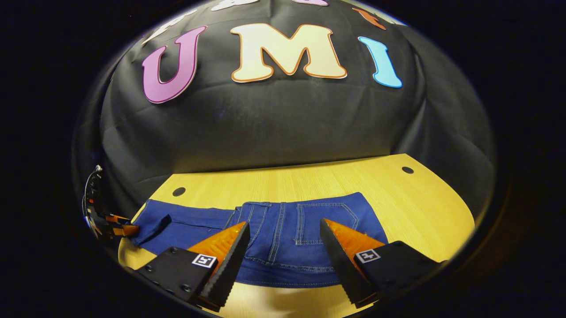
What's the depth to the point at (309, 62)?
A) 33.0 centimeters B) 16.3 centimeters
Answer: A
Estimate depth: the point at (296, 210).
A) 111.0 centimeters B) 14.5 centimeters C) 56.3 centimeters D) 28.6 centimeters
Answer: D
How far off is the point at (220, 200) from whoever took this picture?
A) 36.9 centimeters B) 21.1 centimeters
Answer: A
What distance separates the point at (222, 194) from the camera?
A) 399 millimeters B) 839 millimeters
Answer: A
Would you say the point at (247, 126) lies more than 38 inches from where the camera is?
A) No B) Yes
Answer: A
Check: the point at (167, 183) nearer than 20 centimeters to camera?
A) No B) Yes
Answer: A
